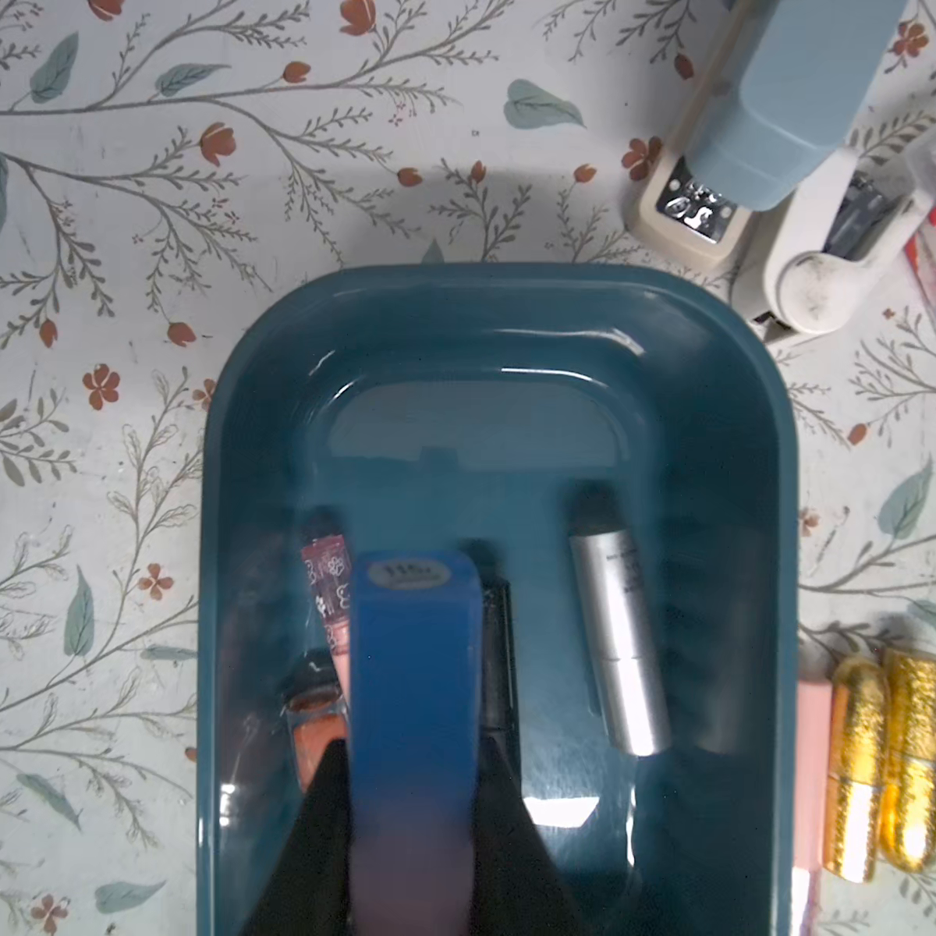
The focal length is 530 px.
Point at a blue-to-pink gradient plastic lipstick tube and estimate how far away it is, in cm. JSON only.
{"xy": [415, 647], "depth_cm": 7.4}
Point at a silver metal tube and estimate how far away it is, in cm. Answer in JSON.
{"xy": [622, 641], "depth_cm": 18.6}
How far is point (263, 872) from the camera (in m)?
0.18
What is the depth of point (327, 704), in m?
0.20
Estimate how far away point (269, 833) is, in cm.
18.9
